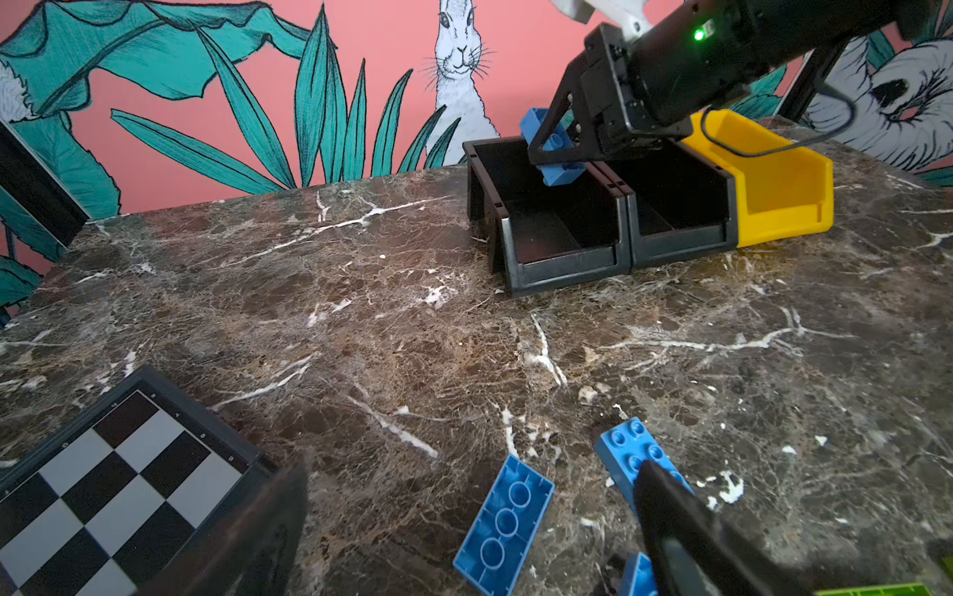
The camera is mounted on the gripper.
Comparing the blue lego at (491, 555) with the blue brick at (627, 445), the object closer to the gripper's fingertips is the blue lego.
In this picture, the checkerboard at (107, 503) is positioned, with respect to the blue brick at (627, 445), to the left.
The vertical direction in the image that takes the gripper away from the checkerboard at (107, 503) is up.
